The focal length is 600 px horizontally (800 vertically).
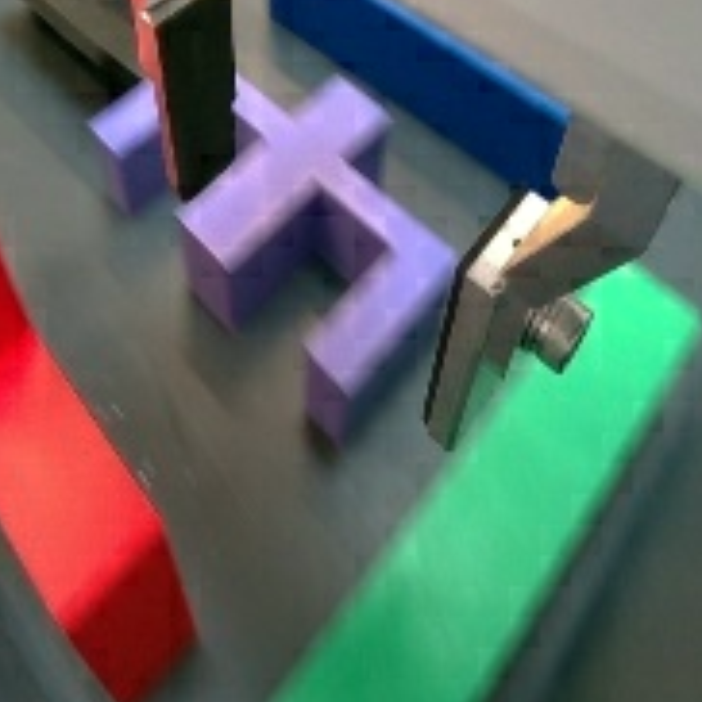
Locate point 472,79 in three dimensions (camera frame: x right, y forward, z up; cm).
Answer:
(5.6, 29.9, 9.6)

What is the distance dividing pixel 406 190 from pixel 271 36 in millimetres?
122

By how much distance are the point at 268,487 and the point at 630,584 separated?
125 mm

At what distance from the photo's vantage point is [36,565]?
0.447 feet

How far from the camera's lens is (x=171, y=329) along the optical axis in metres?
0.256

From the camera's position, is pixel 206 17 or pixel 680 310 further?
pixel 680 310

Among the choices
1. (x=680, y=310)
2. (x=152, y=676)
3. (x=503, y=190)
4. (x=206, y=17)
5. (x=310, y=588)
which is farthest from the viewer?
(x=503, y=190)

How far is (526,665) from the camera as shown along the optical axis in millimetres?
202

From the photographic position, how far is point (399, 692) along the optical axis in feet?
0.526

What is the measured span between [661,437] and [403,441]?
0.333 feet

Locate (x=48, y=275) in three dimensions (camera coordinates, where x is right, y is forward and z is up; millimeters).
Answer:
(-139, 264, 26)

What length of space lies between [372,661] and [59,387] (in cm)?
10.4

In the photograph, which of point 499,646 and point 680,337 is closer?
point 499,646

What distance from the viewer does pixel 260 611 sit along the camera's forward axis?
0.203m

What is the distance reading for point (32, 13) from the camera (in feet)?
1.178

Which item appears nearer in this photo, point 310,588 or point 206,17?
point 206,17

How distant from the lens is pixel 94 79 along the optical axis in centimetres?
33.2

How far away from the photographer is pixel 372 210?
253 mm

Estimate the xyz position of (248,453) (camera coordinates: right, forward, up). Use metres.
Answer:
(-0.040, 0.231, -0.030)

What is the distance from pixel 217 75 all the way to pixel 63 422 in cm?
8.3

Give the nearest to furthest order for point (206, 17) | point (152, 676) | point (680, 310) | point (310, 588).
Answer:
point (206, 17) < point (152, 676) < point (310, 588) < point (680, 310)

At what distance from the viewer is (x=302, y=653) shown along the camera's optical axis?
198 mm
